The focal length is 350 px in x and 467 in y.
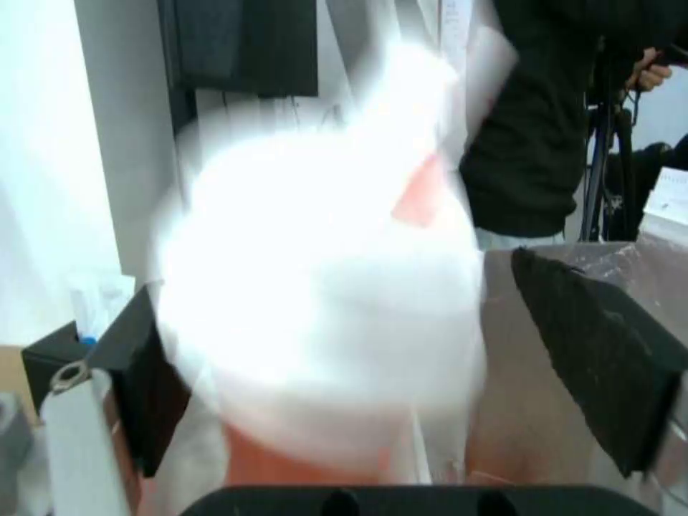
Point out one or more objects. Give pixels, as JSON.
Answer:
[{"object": "lid", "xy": [322, 286]}]

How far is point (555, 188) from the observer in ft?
3.00

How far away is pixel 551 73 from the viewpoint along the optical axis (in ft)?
2.77

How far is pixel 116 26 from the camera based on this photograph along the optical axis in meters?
0.67

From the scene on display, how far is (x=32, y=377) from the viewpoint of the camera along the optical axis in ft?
1.85

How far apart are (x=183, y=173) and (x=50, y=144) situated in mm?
231

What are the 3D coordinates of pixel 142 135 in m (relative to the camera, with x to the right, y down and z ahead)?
(-0.426, -0.196, 0.740)

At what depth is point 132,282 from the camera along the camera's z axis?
59.3cm

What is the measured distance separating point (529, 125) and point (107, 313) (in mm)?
980

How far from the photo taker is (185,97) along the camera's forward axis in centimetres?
70.8

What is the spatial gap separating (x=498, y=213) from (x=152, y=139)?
866mm

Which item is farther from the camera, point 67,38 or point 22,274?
point 22,274

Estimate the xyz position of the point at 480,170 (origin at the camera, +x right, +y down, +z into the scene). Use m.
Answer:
(0.378, -0.181, 0.959)

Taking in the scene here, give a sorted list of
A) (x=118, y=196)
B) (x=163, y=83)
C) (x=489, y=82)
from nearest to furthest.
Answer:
(x=118, y=196) → (x=163, y=83) → (x=489, y=82)

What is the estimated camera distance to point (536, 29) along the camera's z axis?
2.714 feet

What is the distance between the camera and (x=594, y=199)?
91.4 centimetres

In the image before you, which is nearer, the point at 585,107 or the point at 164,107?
the point at 164,107

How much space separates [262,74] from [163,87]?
226mm
